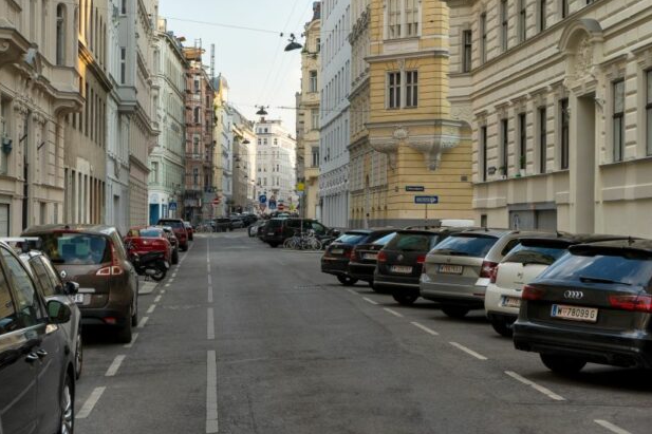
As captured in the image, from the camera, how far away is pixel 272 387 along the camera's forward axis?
34.8 feet

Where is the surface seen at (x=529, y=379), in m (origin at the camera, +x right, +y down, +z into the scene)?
(2.20, 1.75, 11.24)

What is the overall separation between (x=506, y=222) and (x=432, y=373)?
23110mm

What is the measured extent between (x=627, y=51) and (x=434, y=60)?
2561cm

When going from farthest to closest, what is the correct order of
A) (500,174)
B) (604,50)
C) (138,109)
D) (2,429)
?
1. (138,109)
2. (500,174)
3. (604,50)
4. (2,429)

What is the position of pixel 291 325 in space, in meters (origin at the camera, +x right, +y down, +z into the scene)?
(-0.57, 1.78, 16.96)

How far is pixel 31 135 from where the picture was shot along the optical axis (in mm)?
29909

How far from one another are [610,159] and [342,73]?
48959 millimetres

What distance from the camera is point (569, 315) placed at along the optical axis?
1081 centimetres

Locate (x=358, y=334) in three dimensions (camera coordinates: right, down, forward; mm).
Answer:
(494, 1769, 15669)

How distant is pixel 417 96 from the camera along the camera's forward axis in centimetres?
5050

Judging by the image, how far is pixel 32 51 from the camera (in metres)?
27.1

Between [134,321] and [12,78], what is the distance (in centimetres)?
1188

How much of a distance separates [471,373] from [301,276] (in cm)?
2028

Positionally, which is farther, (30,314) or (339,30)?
(339,30)

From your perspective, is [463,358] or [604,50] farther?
[604,50]

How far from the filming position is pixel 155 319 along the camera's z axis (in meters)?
18.6

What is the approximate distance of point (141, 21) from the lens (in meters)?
65.8

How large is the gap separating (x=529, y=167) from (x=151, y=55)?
50933 mm

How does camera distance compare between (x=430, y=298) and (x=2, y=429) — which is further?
(x=430, y=298)

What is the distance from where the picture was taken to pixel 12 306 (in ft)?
19.5

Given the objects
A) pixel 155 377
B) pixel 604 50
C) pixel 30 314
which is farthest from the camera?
pixel 604 50

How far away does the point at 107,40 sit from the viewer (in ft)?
167
